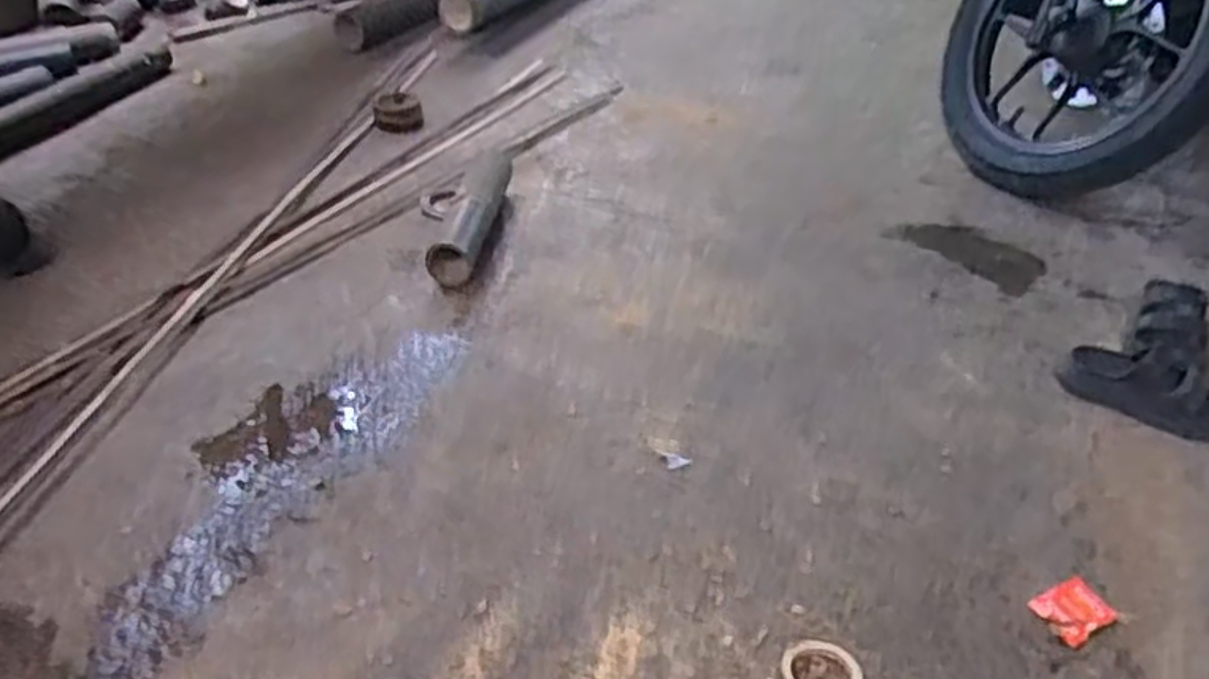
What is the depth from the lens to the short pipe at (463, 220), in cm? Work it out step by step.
Opposite edges: (507, 152), (439, 286)
Actual size across the line of sight: about 23.1 cm
Size in pixels = sqrt((507 - 439)^2 + (286 - 152)^2) = 150 px
Focal length: about 950 px
Depth = focal length * actual size / size in pixels = 950 * 23.1 / 150 = 146.3 cm
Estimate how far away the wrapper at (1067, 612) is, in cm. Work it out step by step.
Opposite edges: (1038, 594), (1086, 642)
Actual size across the line of sight: about 6.4 cm
Size in pixels = sqrt((1086 - 1038)^2 + (642 - 594)^2) = 68 px
Depth = focal length * actual size / size in pixels = 950 * 6.4 / 68 = 89.4 cm
